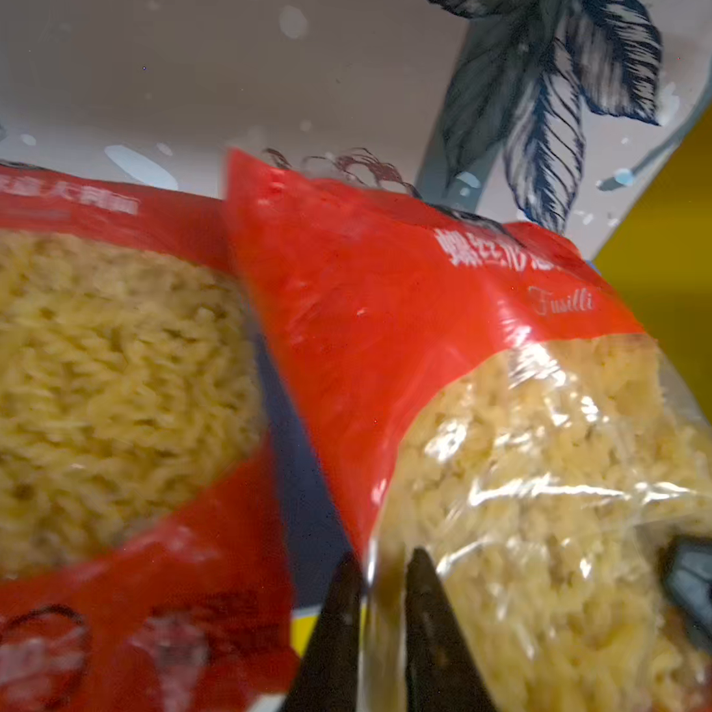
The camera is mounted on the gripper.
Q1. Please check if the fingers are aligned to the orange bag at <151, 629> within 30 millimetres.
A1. nope

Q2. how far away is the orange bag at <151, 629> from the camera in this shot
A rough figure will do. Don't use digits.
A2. one hundred six millimetres

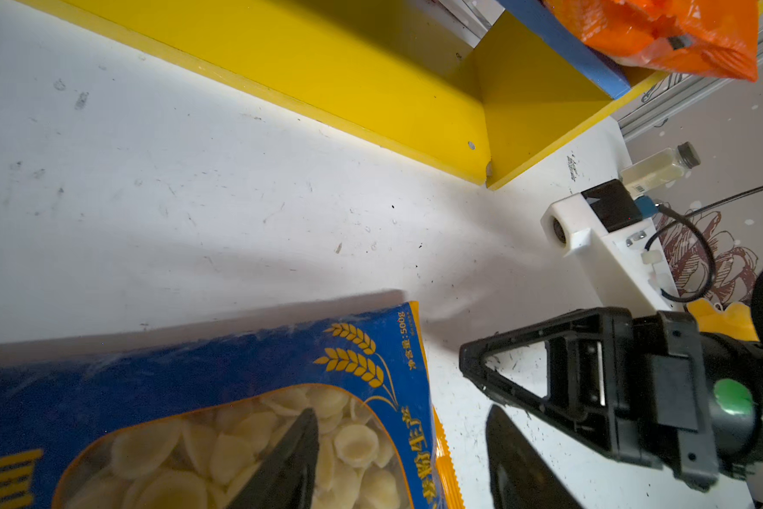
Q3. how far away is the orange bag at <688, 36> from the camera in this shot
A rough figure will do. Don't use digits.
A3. one hundred forty-six millimetres

